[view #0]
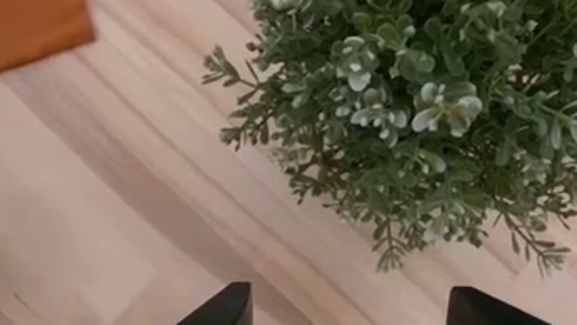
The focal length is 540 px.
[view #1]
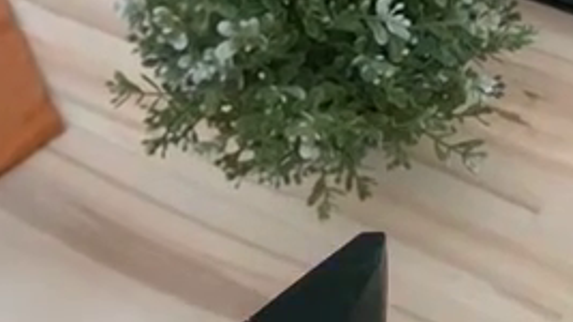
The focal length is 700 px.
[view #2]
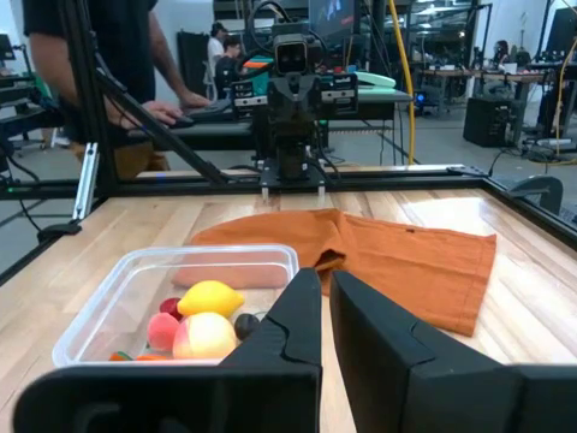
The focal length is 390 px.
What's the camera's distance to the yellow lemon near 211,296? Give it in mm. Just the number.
359

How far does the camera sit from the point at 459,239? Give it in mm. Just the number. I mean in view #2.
540

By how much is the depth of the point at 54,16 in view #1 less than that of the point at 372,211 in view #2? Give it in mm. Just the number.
87

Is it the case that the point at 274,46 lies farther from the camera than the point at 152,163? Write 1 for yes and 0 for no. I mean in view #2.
0

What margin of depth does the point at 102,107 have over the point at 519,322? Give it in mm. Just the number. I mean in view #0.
301

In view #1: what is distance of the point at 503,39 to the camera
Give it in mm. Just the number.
313

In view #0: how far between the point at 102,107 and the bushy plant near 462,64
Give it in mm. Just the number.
276

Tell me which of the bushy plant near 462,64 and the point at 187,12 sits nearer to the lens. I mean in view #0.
bushy plant near 462,64

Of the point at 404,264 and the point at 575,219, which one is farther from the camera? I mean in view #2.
point at 575,219

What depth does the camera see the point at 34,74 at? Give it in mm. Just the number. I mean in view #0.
393

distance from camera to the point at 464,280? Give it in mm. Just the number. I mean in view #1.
408

